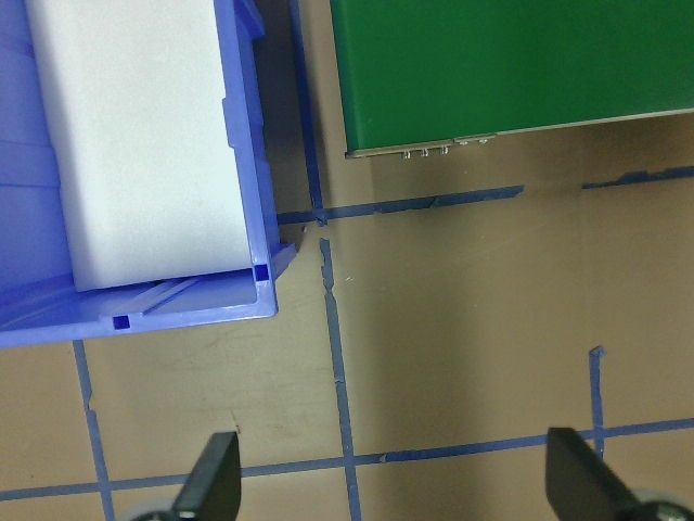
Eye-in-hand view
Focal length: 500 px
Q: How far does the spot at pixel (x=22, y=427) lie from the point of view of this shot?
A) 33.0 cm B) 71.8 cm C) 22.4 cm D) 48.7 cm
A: D
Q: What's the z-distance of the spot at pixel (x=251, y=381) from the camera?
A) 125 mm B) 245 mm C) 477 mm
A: C
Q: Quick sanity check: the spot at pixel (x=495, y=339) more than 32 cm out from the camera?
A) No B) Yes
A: B
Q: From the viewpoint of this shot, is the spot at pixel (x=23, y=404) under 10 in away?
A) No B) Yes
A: A
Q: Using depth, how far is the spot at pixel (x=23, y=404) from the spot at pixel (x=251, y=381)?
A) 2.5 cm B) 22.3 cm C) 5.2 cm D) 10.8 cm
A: B
